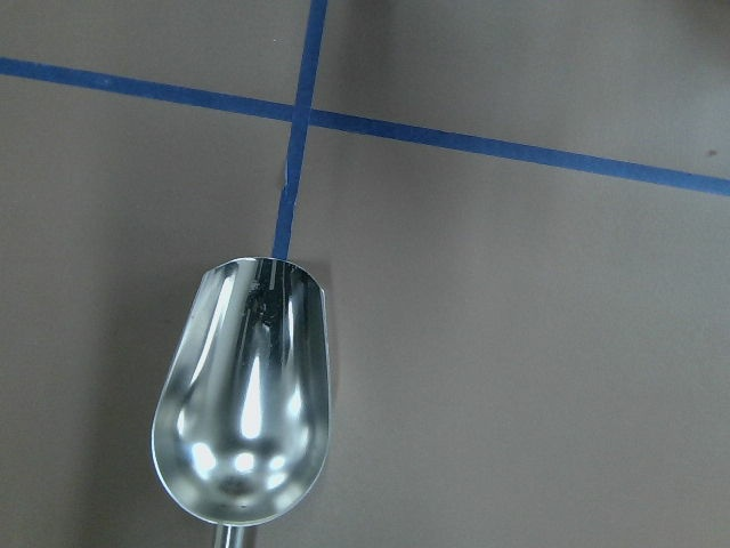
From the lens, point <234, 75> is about 32.0 centimeters away.
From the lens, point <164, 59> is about 31.8 centimeters away.
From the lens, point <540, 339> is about 33.5 centimeters away.
